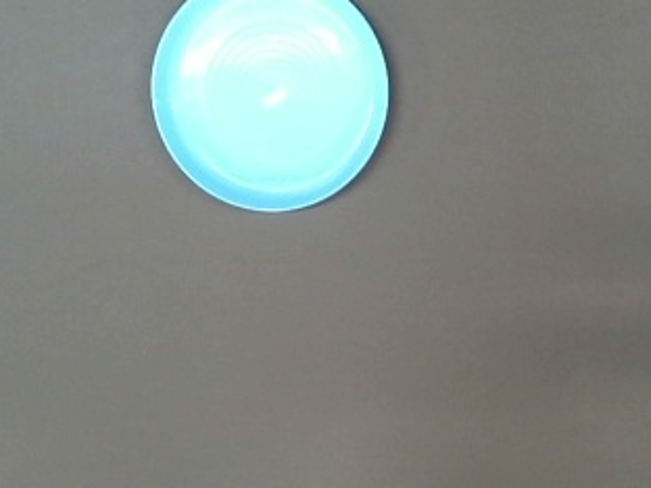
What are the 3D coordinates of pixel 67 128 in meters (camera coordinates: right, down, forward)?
(-0.207, -0.093, 0.673)

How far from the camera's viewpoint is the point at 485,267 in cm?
64.9

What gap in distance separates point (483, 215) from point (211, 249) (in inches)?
8.78

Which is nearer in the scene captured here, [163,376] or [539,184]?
[539,184]

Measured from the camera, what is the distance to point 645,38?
604 mm

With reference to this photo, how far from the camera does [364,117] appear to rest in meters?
0.630

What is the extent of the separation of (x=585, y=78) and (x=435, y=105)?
11.8 cm

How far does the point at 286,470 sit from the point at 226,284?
6.69 inches

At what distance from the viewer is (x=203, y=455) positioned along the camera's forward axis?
0.708 meters

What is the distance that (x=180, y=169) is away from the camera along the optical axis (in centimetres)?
66.7

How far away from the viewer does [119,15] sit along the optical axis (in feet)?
2.140

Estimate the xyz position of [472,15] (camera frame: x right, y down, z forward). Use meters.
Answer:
(0.114, -0.176, 0.618)

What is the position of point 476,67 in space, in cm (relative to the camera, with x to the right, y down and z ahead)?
(11.8, -13.7, 62.4)

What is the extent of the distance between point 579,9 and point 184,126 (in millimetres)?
319

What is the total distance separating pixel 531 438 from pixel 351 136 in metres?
0.294

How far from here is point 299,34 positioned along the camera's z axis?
0.625 m

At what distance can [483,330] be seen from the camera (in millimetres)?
658

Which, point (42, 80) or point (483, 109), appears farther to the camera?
point (42, 80)

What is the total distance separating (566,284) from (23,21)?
1.580 ft

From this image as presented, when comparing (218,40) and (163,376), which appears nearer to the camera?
(218,40)

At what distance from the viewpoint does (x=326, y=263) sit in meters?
0.665
